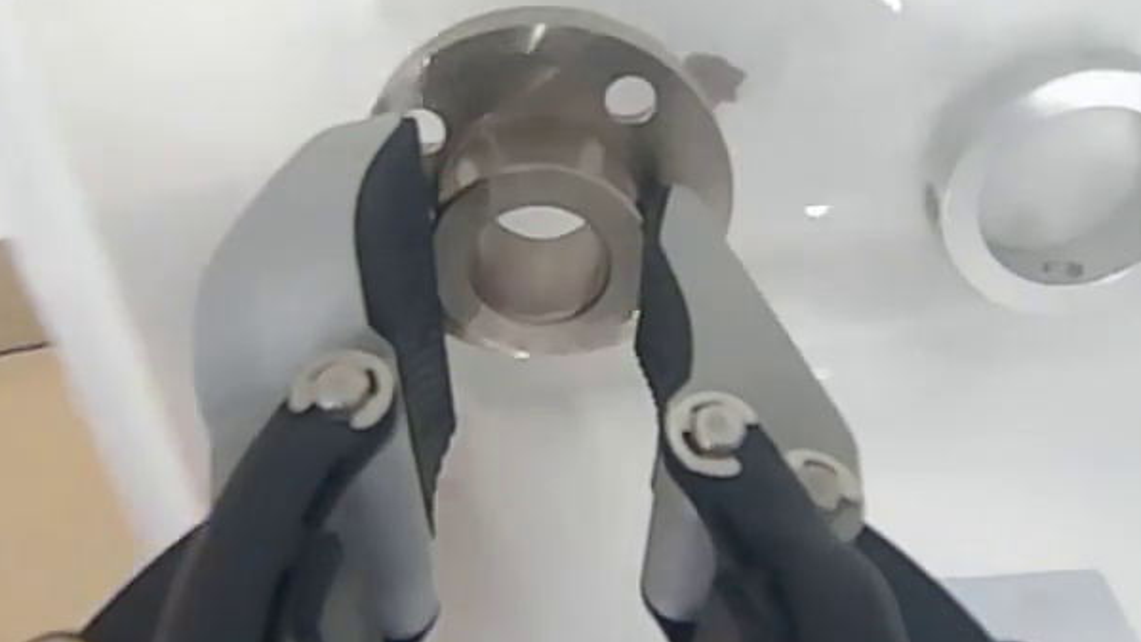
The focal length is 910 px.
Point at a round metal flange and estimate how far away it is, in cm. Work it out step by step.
Position in the image: (545, 117)
Edges: (512, 11), (621, 339)
Apparent size = √((621 - 512)² + (339 - 11)²) = 346 px
Real size ≈ 5.1 cm
Distance = focal length · real size / apparent size = 910 · 5.1 / 346 = 13.4 cm
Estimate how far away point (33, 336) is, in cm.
21.3
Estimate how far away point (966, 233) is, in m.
0.174
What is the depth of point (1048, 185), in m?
0.173
